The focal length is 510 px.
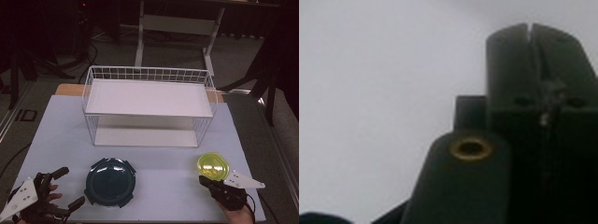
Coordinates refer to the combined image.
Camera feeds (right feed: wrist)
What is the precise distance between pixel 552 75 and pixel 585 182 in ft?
0.062

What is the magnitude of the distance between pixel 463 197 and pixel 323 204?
135 millimetres

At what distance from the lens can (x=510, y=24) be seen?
0.742 ft

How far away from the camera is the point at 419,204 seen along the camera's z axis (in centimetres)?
6.2

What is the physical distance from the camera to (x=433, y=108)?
20.5cm

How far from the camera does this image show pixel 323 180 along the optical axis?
0.193 metres

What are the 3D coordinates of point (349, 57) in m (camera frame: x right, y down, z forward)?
(-0.044, -0.025, 0.228)

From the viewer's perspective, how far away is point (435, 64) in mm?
218

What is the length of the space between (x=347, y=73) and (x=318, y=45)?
24 millimetres

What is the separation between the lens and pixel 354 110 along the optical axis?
210 millimetres

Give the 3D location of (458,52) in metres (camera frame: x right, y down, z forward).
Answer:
(0.005, -0.026, 0.220)

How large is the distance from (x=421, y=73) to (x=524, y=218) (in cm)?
14.0

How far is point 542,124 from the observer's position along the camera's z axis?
79 mm

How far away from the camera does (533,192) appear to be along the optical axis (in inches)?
3.20

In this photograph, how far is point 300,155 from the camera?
0.202 meters

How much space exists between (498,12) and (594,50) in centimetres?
4.8

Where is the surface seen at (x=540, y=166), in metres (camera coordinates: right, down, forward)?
(0.015, 0.008, 0.081)
